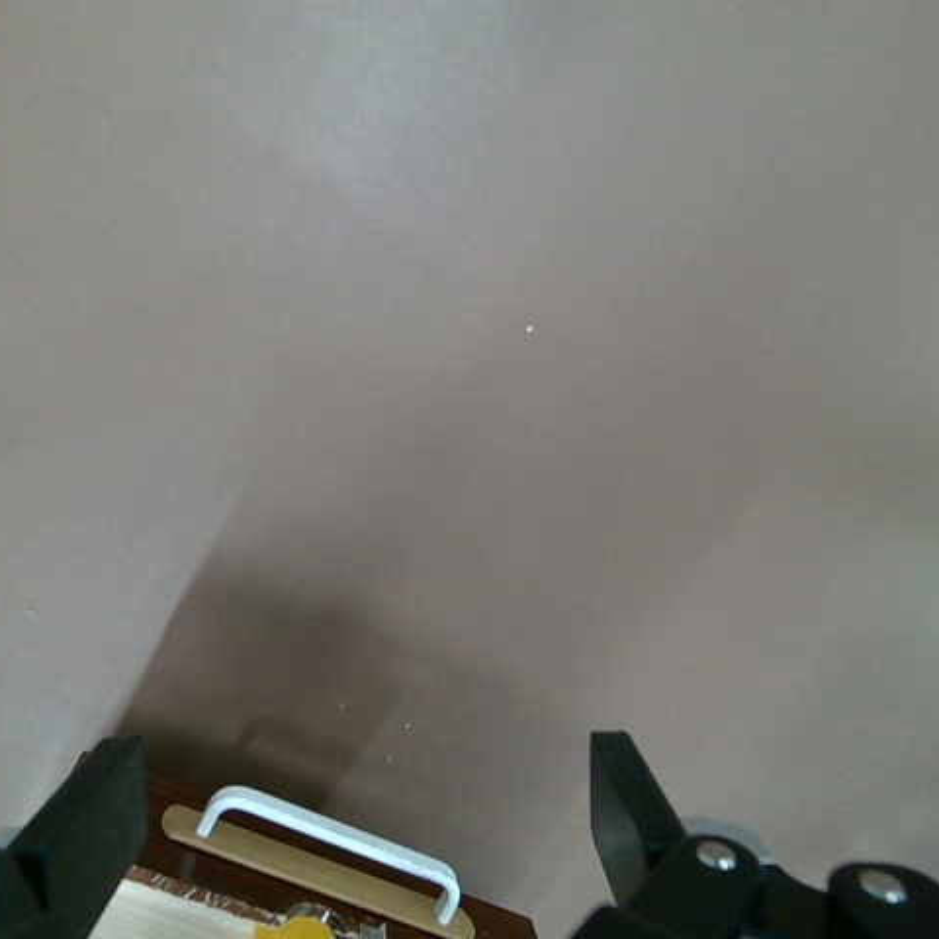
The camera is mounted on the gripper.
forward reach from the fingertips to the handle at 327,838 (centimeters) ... 26
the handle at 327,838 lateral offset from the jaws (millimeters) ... 41 to the left
